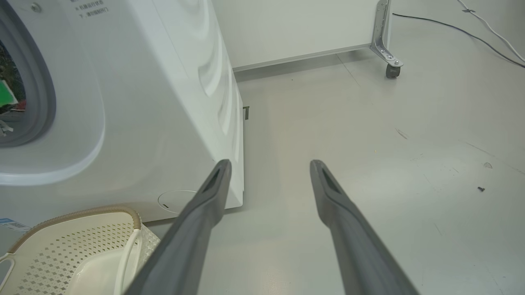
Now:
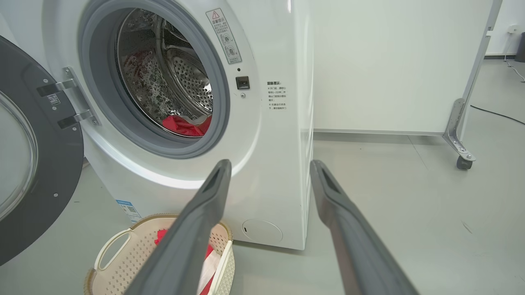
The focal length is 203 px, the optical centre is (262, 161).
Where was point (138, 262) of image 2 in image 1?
[43, 284]
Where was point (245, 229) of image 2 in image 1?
[165, 205]
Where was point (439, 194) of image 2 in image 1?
[373, 109]
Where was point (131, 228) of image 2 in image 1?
[10, 251]
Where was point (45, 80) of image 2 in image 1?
out of view
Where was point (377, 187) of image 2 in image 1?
[312, 117]
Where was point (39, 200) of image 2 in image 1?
out of view
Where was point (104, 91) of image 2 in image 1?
out of view
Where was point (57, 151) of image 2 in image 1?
out of view
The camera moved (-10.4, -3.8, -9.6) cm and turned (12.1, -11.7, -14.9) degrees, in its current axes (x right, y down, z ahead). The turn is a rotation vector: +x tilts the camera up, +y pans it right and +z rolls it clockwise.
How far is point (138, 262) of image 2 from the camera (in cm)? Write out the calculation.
In image 1: (43, 284)
Lens distortion: too large to triangulate
Estimated depth ~ 51.1 cm
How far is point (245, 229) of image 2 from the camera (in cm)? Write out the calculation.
In image 1: (165, 205)
Lens distortion: small
Corrected for the turn = (165, 205) rotated by (-12.1, 11.7, 14.9) degrees = (195, 225)
Shift in x = 195 - 245 = -50 px
Pixels from centre = 195 - 262 = -67 px
Depth = (focal length * move right - pixels from centre * move ahead) / shift = (203 * (-10.4) - (-67) * (-9.6)) / (-50) = (-2111.2 - 643.2) / (-50) = -2754.4 / (-50) = 55.1 cm
